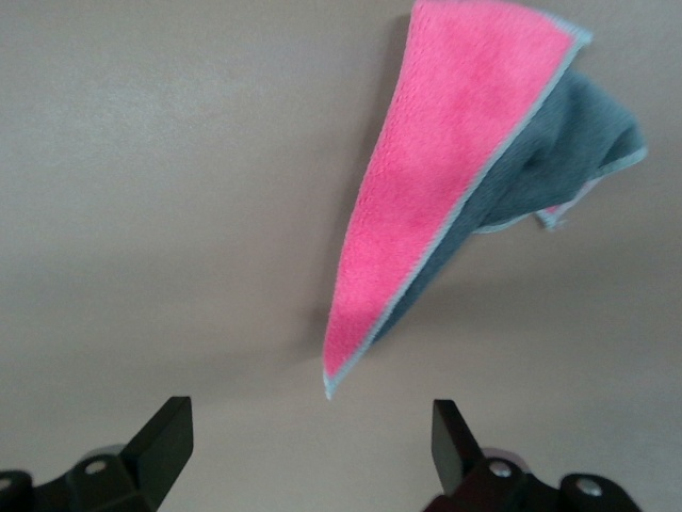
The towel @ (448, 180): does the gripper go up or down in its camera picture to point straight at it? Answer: up
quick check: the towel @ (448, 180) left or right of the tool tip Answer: right
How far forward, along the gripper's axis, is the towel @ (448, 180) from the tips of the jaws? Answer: 7.8 centimetres
